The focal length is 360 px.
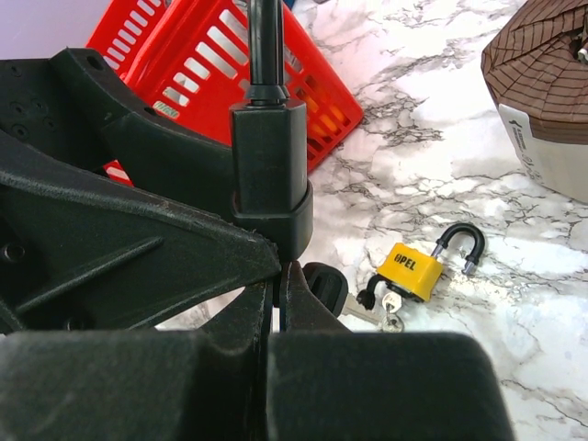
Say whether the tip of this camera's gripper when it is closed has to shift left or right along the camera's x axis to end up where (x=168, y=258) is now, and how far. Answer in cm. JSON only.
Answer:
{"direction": "left", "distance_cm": 3.3}

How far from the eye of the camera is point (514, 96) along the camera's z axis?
0.677 feet

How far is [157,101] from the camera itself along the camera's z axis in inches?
11.93

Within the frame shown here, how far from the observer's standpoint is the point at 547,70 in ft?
0.65

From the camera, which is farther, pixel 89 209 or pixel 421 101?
pixel 421 101

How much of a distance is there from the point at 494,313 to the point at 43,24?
0.75 m

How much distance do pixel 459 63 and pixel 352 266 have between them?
236 mm

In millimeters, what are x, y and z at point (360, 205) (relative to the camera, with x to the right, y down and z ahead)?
(70, -19, 393)

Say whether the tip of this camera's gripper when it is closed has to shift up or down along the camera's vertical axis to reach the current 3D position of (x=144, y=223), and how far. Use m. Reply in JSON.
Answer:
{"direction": "up", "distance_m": 0.019}

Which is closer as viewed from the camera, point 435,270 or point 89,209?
point 89,209

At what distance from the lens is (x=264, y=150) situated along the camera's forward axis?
103mm

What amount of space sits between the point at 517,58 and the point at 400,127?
182mm

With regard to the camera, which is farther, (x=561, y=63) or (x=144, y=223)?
(x=561, y=63)

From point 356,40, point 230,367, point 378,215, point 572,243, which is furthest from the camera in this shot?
point 356,40

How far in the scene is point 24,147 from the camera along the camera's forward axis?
0.10m

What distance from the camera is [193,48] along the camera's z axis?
279mm

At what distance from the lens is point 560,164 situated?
0.22m

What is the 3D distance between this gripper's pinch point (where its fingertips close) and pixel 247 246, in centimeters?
4.5

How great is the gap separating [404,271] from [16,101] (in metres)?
0.27

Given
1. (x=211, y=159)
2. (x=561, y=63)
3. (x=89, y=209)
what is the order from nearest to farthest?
1. (x=89, y=209)
2. (x=211, y=159)
3. (x=561, y=63)

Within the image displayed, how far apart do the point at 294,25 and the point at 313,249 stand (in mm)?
228

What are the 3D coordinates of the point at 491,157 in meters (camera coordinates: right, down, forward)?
(0.172, -0.057, 0.314)

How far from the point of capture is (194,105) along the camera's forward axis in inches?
12.63

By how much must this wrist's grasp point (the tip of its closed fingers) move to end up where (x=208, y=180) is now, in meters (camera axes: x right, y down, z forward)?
(-0.035, -0.039, 0.019)

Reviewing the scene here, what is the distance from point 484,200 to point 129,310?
0.953 feet

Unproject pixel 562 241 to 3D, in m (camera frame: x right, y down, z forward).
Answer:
(0.195, 0.014, 0.260)

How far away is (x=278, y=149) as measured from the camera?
10.3 cm
